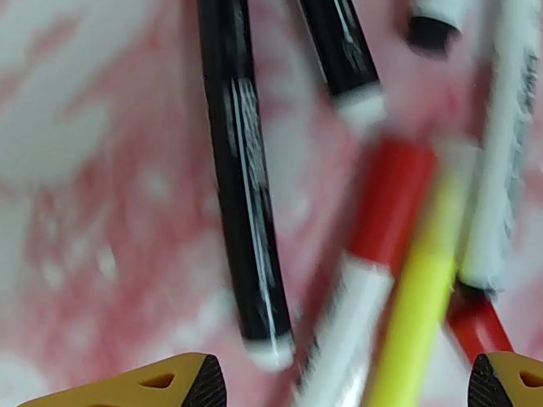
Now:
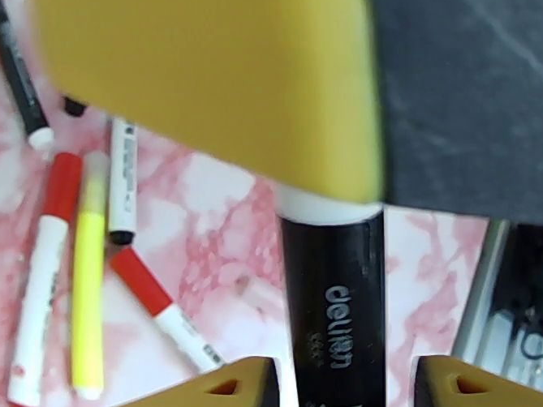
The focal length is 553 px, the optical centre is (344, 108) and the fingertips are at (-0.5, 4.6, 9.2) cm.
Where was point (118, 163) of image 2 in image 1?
[498, 162]
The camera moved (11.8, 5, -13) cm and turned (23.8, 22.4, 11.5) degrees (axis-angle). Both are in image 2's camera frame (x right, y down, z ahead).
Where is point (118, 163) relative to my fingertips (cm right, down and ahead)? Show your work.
Same point in image 1: (498, 162)
Lens distortion: small
Without the rotation = (498, 162) rotated by (-23.8, -22.4, -11.5) degrees = (315, 399)
Disparity in y = 399 − 163 = 236 px
Pixels from centre = 399 − 108 = 291 px
Depth = (focal length × move down − pixels from centre × move ahead) ÷ disparity = (553 × 5 − 291 × (-13)) ÷ 236 = (2765 − (-3783)) ÷ 236 = 6548 ÷ 236 = 27.7 cm
Right of the camera ≈ -12.2 cm
Down from the camera ≈ 2.9 cm
From the fingertips = (right, down, depth) − fingertips = (-12.2, 2.9, 27.7) − (-0.5, 4.6, 9.2) = (-11.7, -1.7, 18.5) cm
Between the fingers? no
